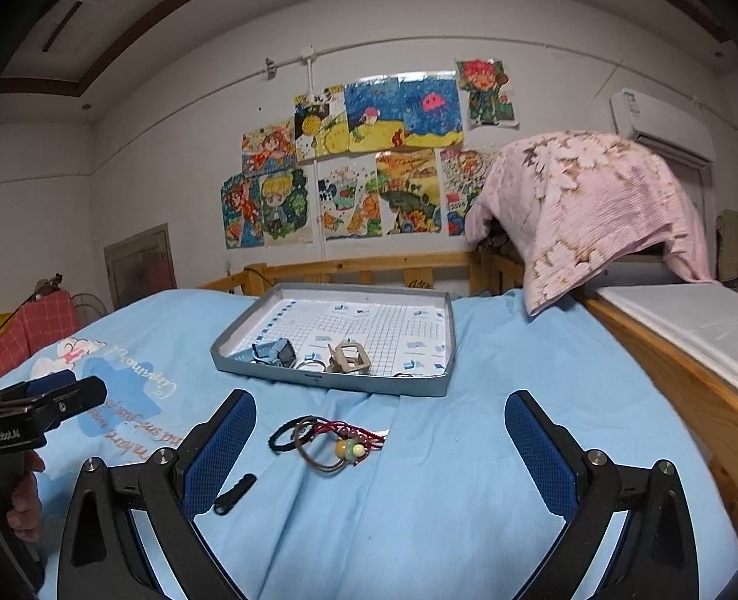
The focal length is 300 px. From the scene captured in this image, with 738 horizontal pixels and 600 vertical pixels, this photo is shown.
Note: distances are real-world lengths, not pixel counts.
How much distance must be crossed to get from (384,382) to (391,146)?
3.631 feet

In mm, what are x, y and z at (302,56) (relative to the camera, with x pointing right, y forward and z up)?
(-338, 1071, 1193)

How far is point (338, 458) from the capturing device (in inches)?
9.57

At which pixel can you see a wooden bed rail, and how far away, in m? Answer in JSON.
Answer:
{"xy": [355, 271], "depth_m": 1.271}

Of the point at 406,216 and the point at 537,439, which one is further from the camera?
the point at 406,216

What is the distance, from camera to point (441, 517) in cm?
15.6

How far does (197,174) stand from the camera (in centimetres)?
134.7

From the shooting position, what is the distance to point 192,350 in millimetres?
442

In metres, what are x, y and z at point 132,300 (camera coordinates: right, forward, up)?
(-1.761, 1.702, 0.012)

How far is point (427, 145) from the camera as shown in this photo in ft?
3.676

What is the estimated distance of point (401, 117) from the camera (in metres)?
1.106

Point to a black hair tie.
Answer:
(286, 435)

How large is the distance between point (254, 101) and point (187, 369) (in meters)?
1.399

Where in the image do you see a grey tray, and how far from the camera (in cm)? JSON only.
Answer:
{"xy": [327, 384], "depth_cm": 35.9}

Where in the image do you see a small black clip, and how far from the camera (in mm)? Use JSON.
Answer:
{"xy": [234, 493], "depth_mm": 196}

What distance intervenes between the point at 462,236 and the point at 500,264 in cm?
26.2

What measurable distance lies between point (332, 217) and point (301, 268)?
0.269 meters

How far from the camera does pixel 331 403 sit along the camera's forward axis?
1.077ft

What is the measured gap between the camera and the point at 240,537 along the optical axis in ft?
0.503

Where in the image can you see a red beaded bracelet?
(349,442)

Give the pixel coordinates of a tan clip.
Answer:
[349, 357]

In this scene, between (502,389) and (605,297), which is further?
(605,297)

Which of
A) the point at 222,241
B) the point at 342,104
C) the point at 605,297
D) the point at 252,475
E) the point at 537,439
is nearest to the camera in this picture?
the point at 537,439
